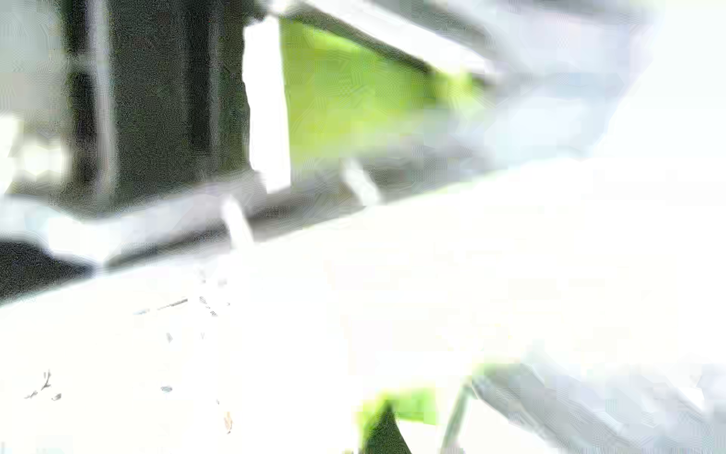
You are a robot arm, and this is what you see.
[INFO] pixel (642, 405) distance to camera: 4.1 cm
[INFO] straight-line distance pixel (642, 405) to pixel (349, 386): 5.6 cm
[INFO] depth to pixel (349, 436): 6.1 cm
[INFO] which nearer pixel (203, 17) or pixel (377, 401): Pixel (203, 17)
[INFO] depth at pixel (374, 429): 6.0 cm
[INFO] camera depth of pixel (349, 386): 6.7 cm
